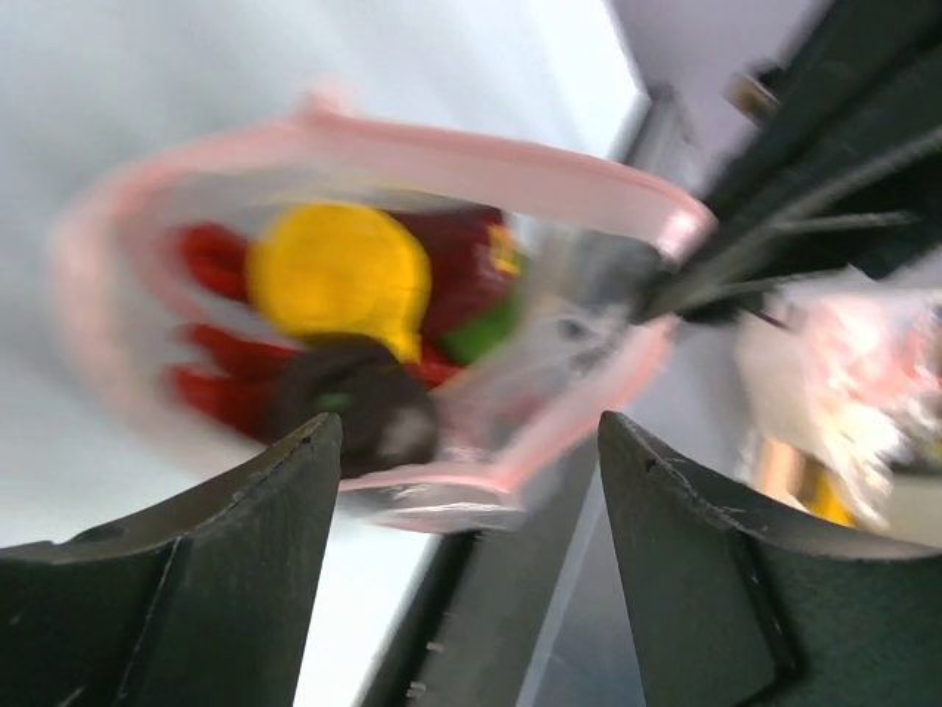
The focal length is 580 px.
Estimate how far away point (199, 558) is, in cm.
7.4
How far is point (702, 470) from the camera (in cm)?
10.4
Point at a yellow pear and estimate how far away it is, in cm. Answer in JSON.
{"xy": [340, 273], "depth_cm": 21.9}
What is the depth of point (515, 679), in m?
0.436
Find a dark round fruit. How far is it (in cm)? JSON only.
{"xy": [353, 411], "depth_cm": 19.0}
